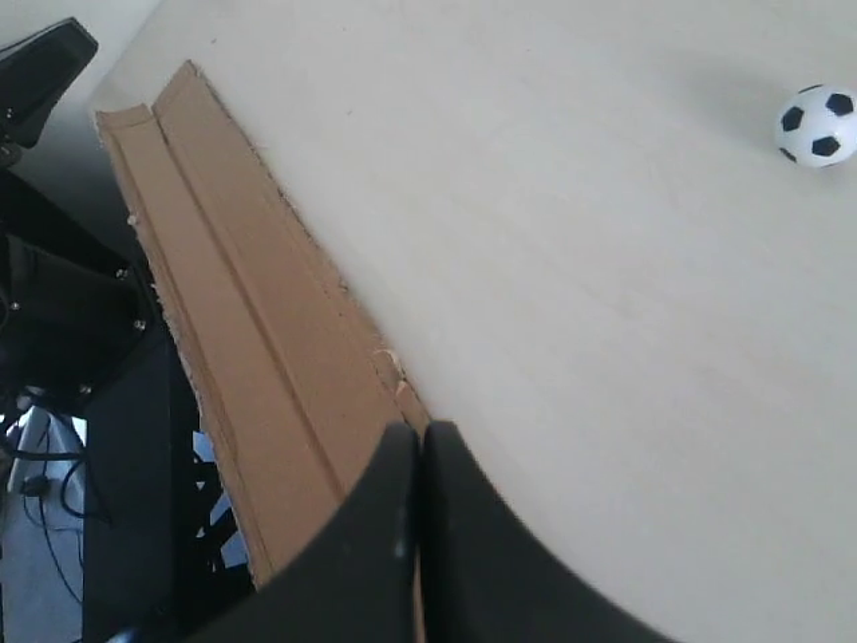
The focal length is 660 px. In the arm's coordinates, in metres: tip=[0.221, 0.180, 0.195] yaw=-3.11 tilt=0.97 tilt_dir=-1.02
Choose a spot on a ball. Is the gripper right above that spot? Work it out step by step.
Ball: pixel (816, 127)
Where the gripper would land: (707, 553)
Gap right in the image ≈ 0.077 m
Gap up in the image ≈ 0.165 m
Image right, in the arm's axes = (cos(yaw), sin(yaw)) = (cos(-3.11), sin(-3.11)) = (-1.000, -0.032)
Image up, in the arm's axes = (-sin(yaw), cos(yaw)) = (0.032, -1.000)
Move = gap right × image right + gap up × image up = 0.077 × (-1.000, -0.032) + 0.165 × (0.032, -1.000) = (-0.072, -0.167) m
Goal = tip + move = (0.221, 0.180) + (-0.072, -0.167) = (0.149, 0.013) m
Distance to move = √((-0.072)² + (-0.167)²) = 0.182 m
Lined up (within 0.02 m)? 0.182 ≥ 0.02, so no
